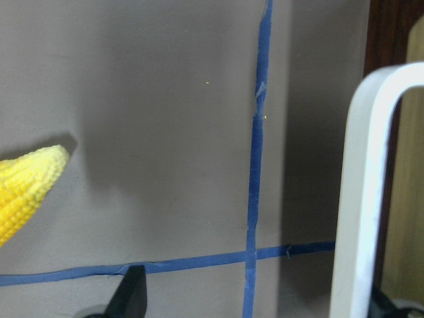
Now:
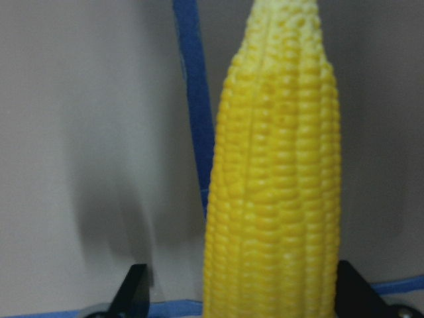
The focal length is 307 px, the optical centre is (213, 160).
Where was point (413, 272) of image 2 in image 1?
[64, 267]
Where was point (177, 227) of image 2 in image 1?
out of view
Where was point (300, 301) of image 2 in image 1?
out of view
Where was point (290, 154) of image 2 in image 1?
out of view
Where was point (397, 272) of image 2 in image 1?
[52, 266]
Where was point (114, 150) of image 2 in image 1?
out of view
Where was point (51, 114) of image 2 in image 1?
out of view
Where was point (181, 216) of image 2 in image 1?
out of view
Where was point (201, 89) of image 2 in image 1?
out of view
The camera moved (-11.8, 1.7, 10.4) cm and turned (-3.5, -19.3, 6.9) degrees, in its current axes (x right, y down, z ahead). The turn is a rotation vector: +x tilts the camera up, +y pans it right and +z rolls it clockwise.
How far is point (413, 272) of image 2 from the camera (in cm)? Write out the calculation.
Same point in image 1: (64, 267)
Lens distortion: small
Without the rotation = (64, 267) rotated by (3.5, 19.3, -6.9) degrees = (190, 247)
Shift in x = 190 − 413 = -223 px
Pixels from centre = 190 − 213 = -23 px
Depth = (focal length × move right − pixels from centre × move ahead) / shift = (307 × (-11.8) − (-23) × 10.4) / (-223) = (-3622.6 − (-239.2)) / (-223) = -3383.4 / (-223) = 15.2 cm
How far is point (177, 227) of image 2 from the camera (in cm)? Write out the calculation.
Same point in image 1: out of view, so can't triangulate
Estimated depth ≈ 14.7 cm
